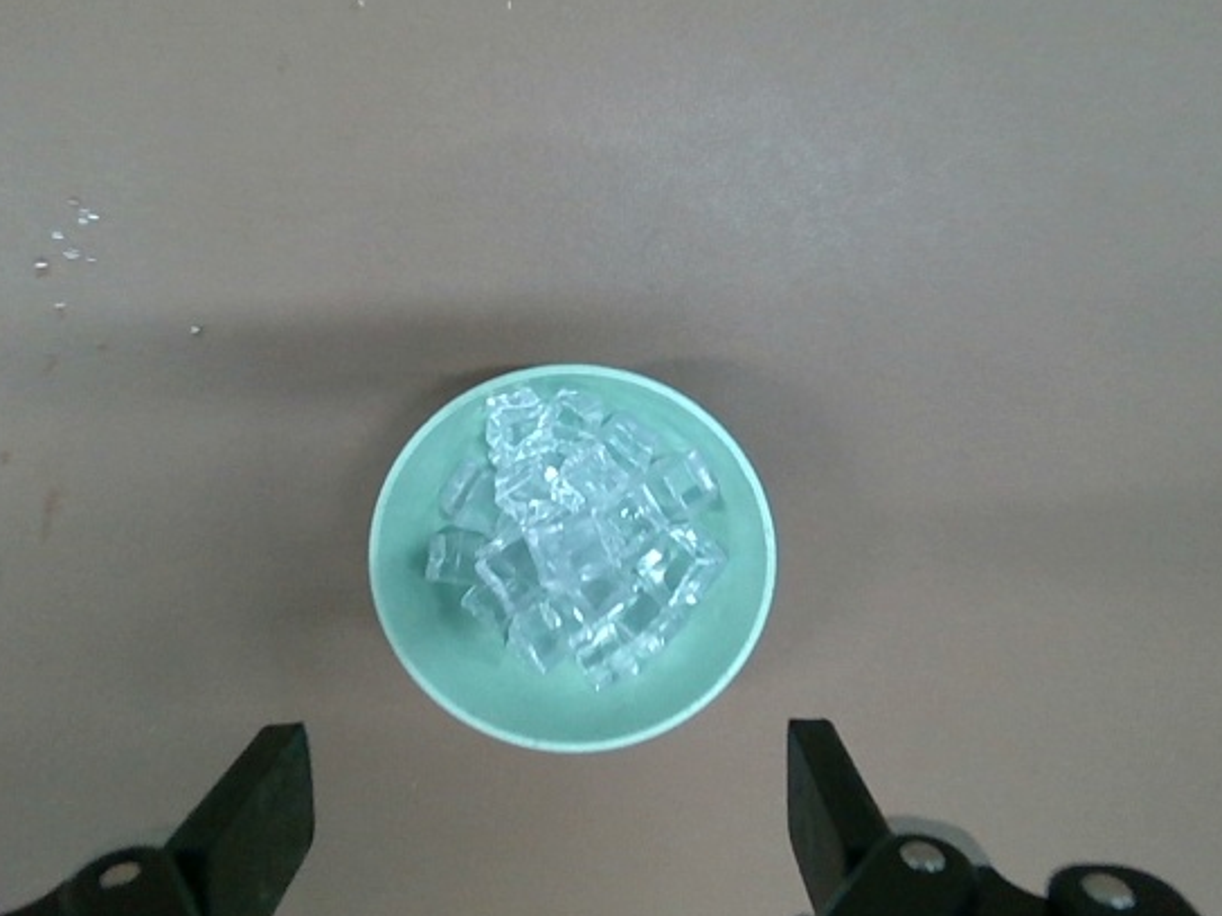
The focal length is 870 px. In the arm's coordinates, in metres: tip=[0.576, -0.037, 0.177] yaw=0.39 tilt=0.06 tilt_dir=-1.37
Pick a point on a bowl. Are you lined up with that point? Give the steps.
Bowl: pixel (424, 635)
Where the gripper would land: (575, 523)
Error right in the image ≈ -0.053 m
Error up in the image ≈ -0.038 m
Image right, in the arm's axes = (cos(yaw), sin(yaw)) = (cos(0.39), sin(0.39)) = (0.925, 0.380)
Image up, in the arm's axes = (-sin(yaw), cos(yaw)) = (-0.380, 0.925)
Move = error right · image right + error up · image up = -0.053 · (0.925, 0.380) + (-0.038) · (-0.380, 0.925) = (-0.035, -0.055) m
Target = tip + move = (0.576, -0.037) + (-0.035, -0.055) = (0.541, -0.092) m
Distance to move = √((-0.035)² + (-0.055)²) = 0.065 m
Lined up (within 0.02 m)? 0.065 ≥ 0.02, so no
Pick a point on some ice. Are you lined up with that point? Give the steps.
Ice: pixel (581, 550)
Where the gripper would land: (575, 523)
Error right in the image ≈ 0.002 m
Error up in the image ≈ -0.011 m
Image right, in the arm's axes = (cos(yaw), sin(yaw)) = (cos(0.39), sin(0.39)) = (0.925, 0.380)
Image up, in the arm's axes = (-sin(yaw), cos(yaw)) = (-0.380, 0.925)
Move = error right · image right + error up · image up = 0.002 · (0.925, 0.380) + (-0.011) · (-0.380, 0.925) = (0.006, -0.009) m
Target = tip + move = (0.576, -0.037) + (0.006, -0.009) = (0.582, -0.046) m
Distance to move = √(0.006² + (-0.009)²) = 0.011 m
Lined up (within 0.02 m)? 0.011 < 0.02, so yes
